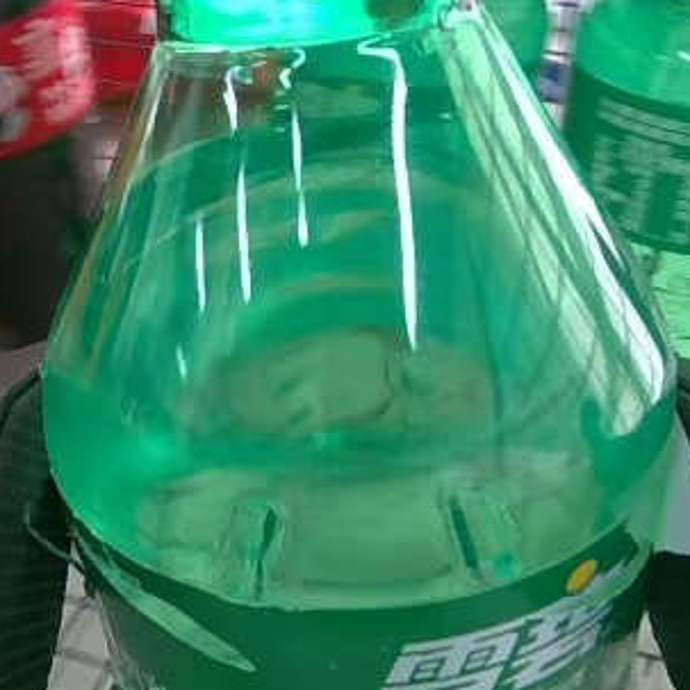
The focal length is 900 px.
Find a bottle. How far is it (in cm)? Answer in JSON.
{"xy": [324, 618], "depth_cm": 6.6}
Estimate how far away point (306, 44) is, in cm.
6.3
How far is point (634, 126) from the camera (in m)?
0.180
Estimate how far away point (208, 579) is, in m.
0.067
